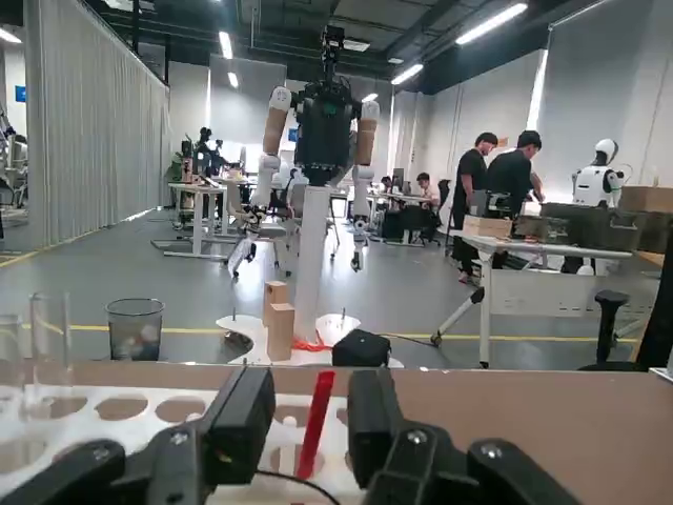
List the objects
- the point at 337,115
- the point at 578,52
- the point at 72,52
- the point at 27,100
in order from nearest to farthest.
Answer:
the point at 337,115 < the point at 27,100 < the point at 72,52 < the point at 578,52

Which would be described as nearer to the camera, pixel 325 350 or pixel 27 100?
pixel 325 350

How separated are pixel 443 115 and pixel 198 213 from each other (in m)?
4.806

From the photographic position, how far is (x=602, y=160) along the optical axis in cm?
369.3

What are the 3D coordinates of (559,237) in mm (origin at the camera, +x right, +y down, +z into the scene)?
(1220, -108, 2243)

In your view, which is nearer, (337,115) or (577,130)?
(337,115)

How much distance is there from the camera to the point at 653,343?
1437mm

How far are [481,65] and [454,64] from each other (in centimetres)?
48.1

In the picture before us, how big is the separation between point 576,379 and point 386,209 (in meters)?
6.414

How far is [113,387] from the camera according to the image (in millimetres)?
208

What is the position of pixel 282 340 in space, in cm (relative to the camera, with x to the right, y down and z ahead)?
(-25.9, 37.6, 183.3)

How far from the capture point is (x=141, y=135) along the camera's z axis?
6658mm

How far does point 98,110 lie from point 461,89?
5648 millimetres

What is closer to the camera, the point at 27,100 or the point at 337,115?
the point at 337,115

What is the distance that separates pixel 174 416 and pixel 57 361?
0.576ft

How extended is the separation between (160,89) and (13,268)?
193.28 inches

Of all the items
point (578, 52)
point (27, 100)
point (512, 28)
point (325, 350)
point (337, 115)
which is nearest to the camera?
point (337, 115)

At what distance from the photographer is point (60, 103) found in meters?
4.005

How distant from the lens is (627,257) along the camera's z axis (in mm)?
2178

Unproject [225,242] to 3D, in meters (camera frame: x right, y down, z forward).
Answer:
(-1.481, -0.185, 5.273)

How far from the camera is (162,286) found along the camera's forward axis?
317.0 cm

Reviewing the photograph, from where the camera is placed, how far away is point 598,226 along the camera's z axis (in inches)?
87.24

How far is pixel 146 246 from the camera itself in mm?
4550
